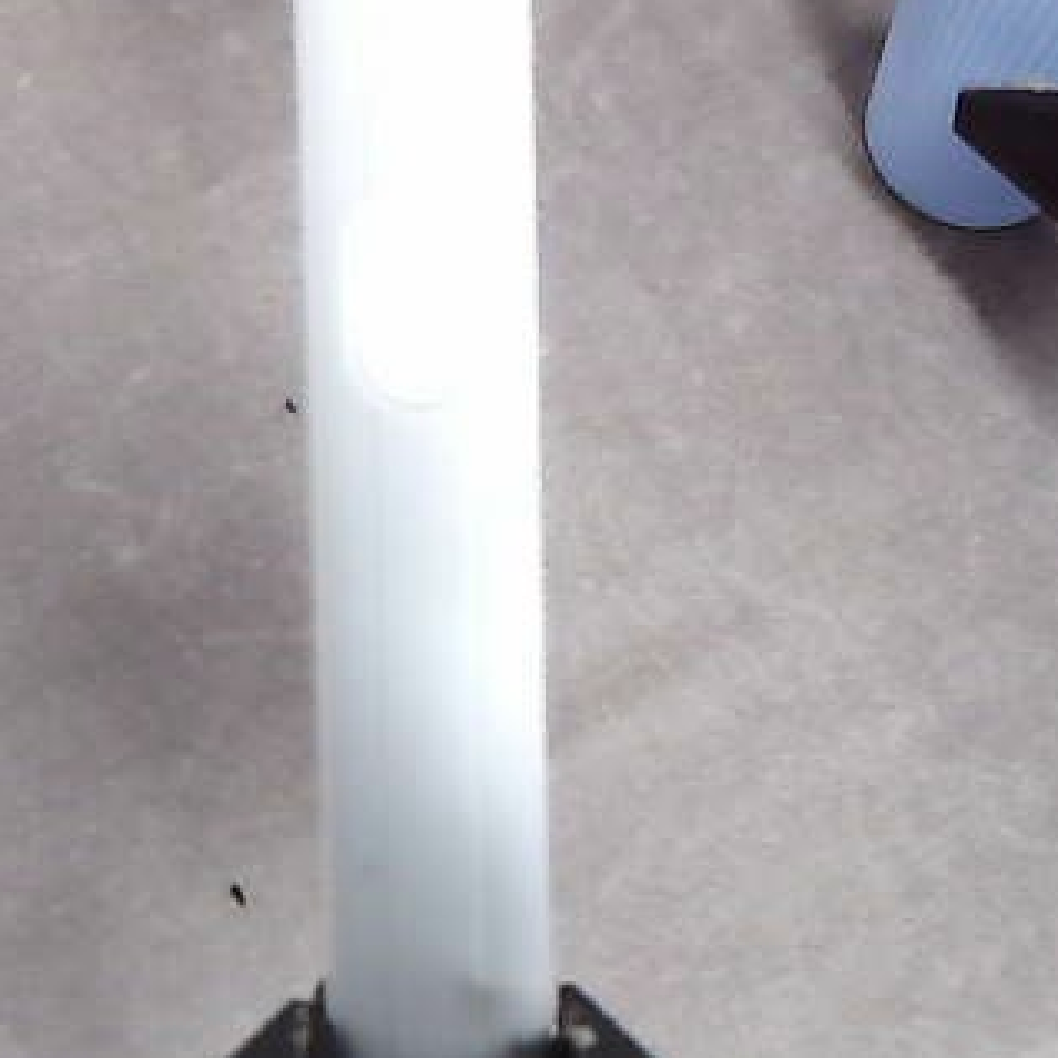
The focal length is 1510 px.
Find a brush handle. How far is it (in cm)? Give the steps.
Pixel: (424, 597)
Endpoints: (318, 735), (544, 728)
Span in pixels = √((544 - 318)² + (735 - 728)²) = 226 px
Physical span ≈ 1.8 cm
Depth = focal length · physical span / span in pixels = 1510 · 1.8 / 226 = 12.0 cm
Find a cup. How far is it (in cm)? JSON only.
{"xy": [1016, 68], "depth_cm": 34.3}
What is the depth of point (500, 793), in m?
0.12
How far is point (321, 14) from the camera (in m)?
0.12
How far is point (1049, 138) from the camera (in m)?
0.34
